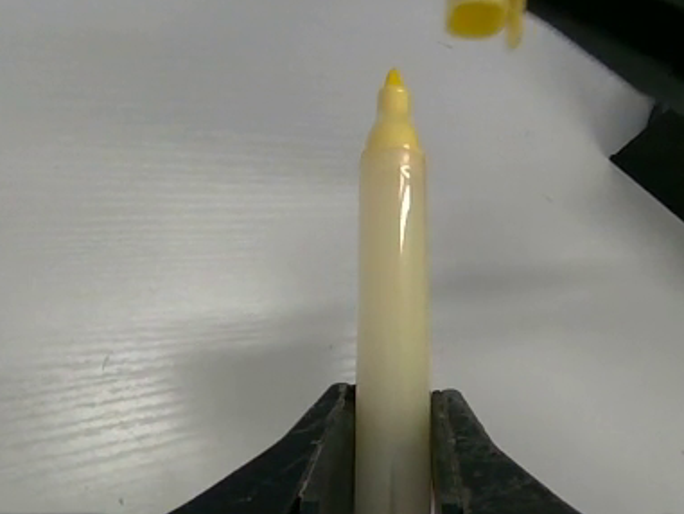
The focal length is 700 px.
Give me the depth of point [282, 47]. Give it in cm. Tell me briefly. Along the camera's viewing axis, point [282, 47] is 35.6 centimeters out.
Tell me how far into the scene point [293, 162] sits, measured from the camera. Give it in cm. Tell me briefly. In camera coordinates, point [293, 162] has a depth of 32.3 centimeters.
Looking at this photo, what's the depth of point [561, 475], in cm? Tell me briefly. From where the picture was taken, point [561, 475] is about 29.7 centimeters away.
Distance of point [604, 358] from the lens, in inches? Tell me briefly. The estimated depth of point [604, 358] from the camera is 13.5 inches.
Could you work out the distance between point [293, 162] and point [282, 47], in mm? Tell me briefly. The 3D distance between point [293, 162] and point [282, 47] comes to 68 millimeters.
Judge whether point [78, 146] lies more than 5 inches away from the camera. yes
